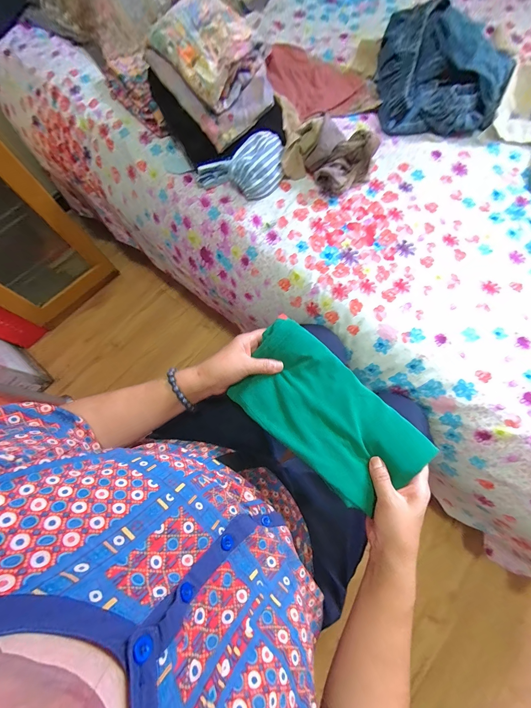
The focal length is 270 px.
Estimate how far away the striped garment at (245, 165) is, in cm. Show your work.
Opposite edges: (201, 186), (280, 139)
Physical size ≈ 19.3 cm
Size in pixels = √((280 - 201)² + (186 - 139)²) = 92 px
Depth = focal length × physical size / size in pixels = 270 × 19.3 / 92 = 56.6 cm
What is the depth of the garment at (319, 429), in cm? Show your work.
Opposite edges: (255, 350), (403, 486)
Physical size ≈ 27.4 cm
Size in pixels = √((403 - 255)² + (486 - 350)²) = 201 px
Depth = focal length × physical size / size in pixels = 270 × 27.4 / 201 = 36.8 cm
